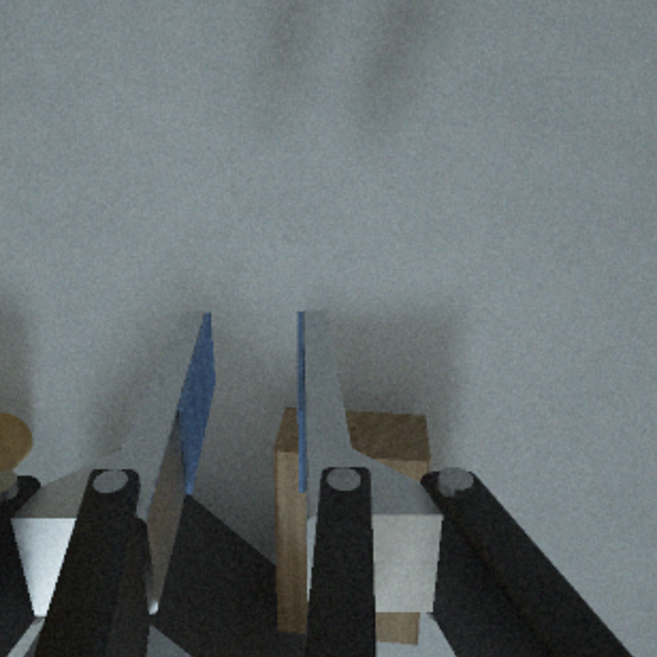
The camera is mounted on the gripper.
Determine whether the spot at 647,344 is positioned at a distance of less than 0.33 m from the camera.
1) No
2) Yes
2
What is the distance between the camera and the spot at 43,156?
1) 0.17 m
2) 0.09 m
1
Estimate depth: the spot at 363,269.
1) 0.17 m
2) 0.47 m
3) 0.29 m
4) 0.10 m
1
Please determine how far apart the spot at 60,30 and the spot at 361,222 are.
1) 0.05 m
2) 0.03 m
3) 0.09 m
3
What's the range from the camera to the spot at 60,30?
1) 0.15 m
2) 0.04 m
3) 0.07 m
1
How far off is the spot at 361,222 from whoever took this picture?
1) 0.02 m
2) 0.09 m
3) 0.17 m
4) 0.04 m
3
Can you tell how far the spot at 589,500 is from the camera?
1) 0.31 m
2) 0.12 m
3) 0.07 m
4) 0.19 m
4
How long would a straight line from the spot at 363,269 to the spot at 43,156 be?
1) 0.09 m
2) 0.20 m
3) 0.91 m
4) 0.43 m
1
